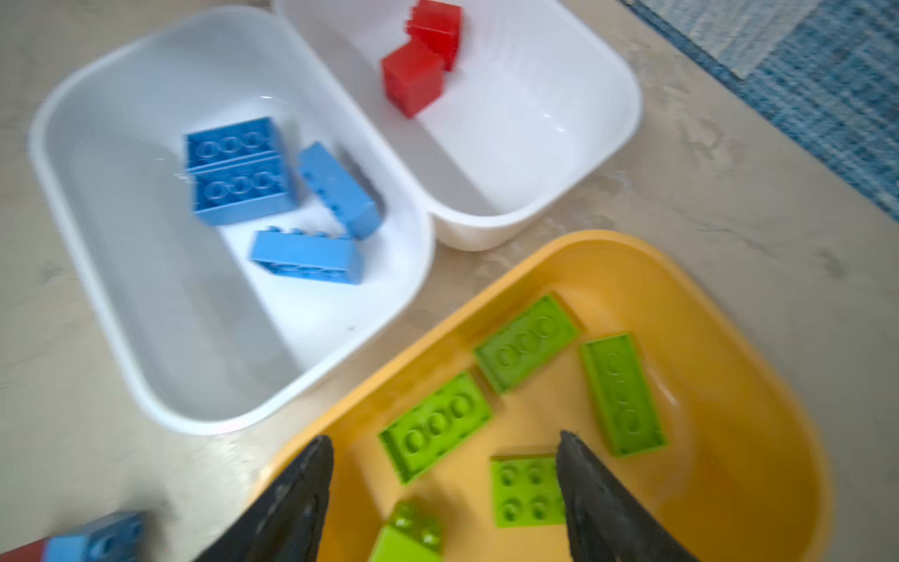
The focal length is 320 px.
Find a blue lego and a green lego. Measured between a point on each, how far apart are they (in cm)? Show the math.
Blue lego: at (332, 184), depth ~ 21.5 cm
Green lego: at (622, 399), depth ~ 19.6 cm
Offset in the image plane ~ 22.7 cm
Depth offset = 21.5 - 19.6 = 1.9 cm
Total distance = sqrt(offset in the image plane**2 + depth offset**2) = sqrt(22.7**2 + 1.9**2) = 22.8 cm
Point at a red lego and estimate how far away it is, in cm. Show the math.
Position in the image: (435, 24)
Edge pixels: (405, 27), (459, 40)
Apparent size = sqrt((459 - 405)**2 + (40 - 27)**2) = 56 px
Physical size ~ 4.5 cm
Depth = focal length * physical size / apparent size = 320 * 4.5 / 56 = 25.7 cm
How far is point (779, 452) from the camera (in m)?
0.151
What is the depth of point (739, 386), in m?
0.161
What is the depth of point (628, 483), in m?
0.191
